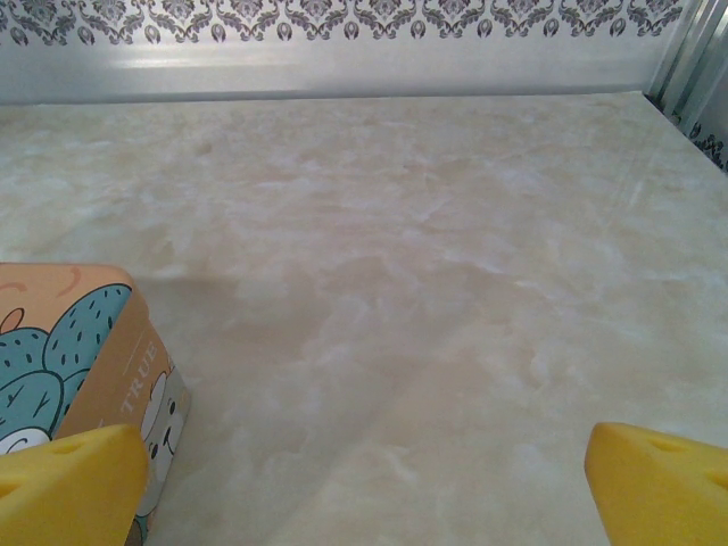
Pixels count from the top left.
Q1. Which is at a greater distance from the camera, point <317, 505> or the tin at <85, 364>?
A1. Point <317, 505>.

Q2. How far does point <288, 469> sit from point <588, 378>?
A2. 13.5 cm.

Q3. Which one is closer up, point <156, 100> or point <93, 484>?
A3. Point <93, 484>.

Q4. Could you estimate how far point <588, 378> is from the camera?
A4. 19.8 cm.

